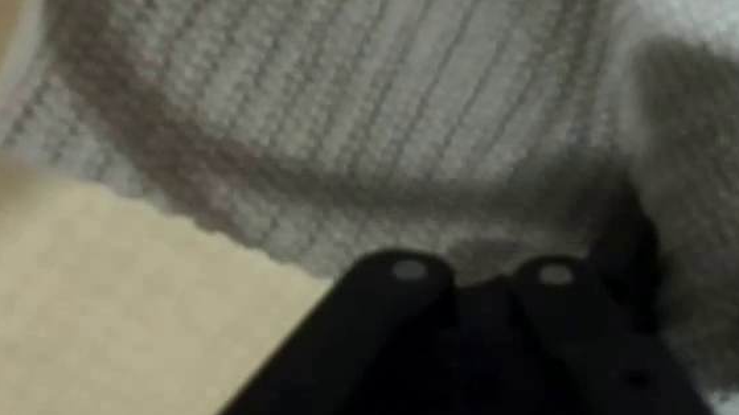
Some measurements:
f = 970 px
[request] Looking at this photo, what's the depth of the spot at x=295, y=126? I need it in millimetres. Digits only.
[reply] 158
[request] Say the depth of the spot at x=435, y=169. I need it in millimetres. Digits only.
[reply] 159
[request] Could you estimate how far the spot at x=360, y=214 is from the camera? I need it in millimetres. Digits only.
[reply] 164
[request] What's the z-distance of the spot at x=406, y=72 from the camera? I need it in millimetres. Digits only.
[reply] 153
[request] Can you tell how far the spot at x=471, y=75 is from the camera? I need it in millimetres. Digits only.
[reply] 152
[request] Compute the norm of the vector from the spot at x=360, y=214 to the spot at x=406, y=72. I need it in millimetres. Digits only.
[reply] 26
